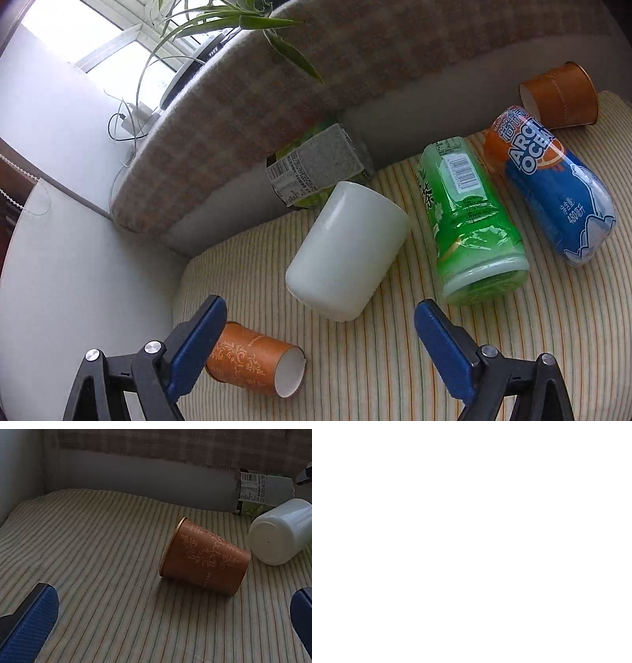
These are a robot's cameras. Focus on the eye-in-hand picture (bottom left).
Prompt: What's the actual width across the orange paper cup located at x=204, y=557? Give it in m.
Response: ~0.059 metres

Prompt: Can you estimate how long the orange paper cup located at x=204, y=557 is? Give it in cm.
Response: ~8.4 centimetres

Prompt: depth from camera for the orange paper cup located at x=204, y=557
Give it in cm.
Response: ~28.3 centimetres

